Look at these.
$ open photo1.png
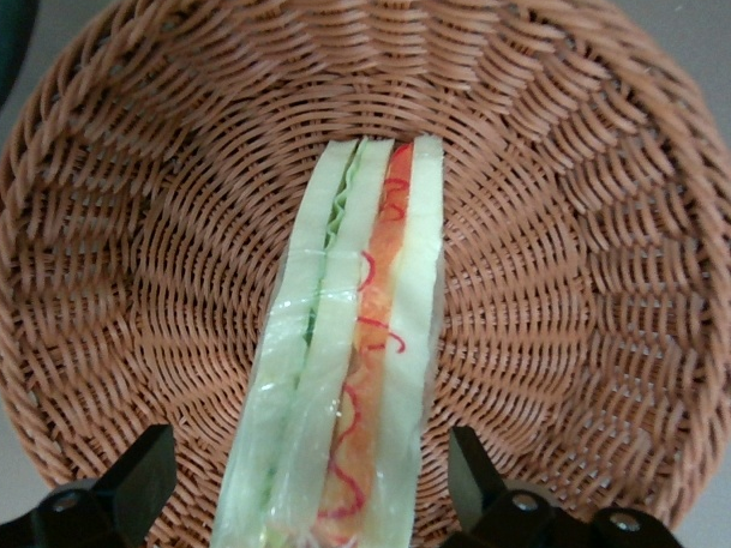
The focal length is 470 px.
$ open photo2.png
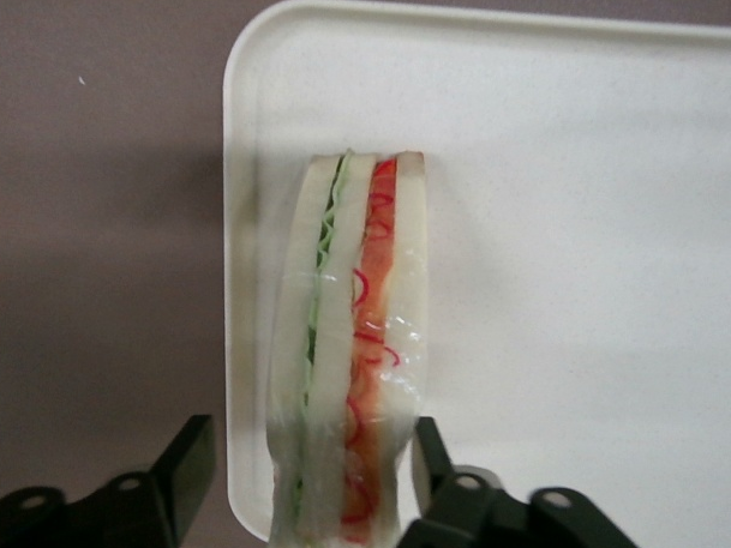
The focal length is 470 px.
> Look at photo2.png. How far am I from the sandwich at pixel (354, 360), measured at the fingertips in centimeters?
4.1
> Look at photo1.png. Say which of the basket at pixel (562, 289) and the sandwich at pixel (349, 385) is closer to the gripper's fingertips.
sandwich
